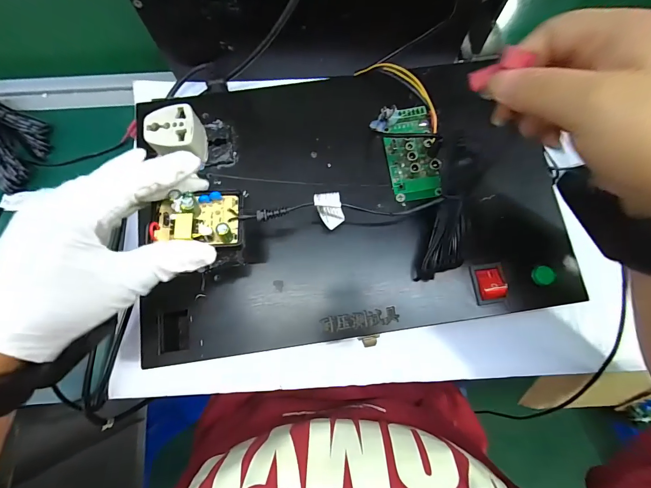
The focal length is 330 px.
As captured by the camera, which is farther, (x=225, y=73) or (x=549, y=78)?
(x=225, y=73)

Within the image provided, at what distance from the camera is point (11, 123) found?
33.3 centimetres

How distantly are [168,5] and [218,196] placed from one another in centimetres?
18.9

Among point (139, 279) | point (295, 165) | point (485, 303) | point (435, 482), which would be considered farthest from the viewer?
point (295, 165)

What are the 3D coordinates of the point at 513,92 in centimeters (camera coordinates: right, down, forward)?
(9.5, -7.7, 16.7)

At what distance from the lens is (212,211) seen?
0.22 metres

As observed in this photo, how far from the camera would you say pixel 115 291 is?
18.4 centimetres

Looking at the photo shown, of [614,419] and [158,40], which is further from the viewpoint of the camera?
[614,419]

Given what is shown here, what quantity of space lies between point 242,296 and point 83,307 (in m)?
0.10

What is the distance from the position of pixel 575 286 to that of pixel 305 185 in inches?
9.16

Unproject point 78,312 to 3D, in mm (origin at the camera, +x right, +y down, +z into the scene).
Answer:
(-132, 37, 176)

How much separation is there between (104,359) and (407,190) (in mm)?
308

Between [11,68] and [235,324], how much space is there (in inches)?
24.54

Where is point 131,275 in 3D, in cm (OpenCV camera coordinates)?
(-11.0, 1.8, 18.8)

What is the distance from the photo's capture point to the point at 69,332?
0.580 ft

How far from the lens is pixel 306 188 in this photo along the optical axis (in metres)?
0.28

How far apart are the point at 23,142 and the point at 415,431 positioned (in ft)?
1.50

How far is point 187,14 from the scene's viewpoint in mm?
284

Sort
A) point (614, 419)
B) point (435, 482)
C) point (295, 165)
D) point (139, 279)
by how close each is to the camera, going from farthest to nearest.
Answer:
1. point (614, 419)
2. point (295, 165)
3. point (435, 482)
4. point (139, 279)

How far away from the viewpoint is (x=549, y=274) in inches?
9.86

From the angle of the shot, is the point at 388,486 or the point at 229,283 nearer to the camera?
the point at 388,486

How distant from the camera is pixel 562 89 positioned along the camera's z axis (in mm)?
147

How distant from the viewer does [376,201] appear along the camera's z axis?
0.27m
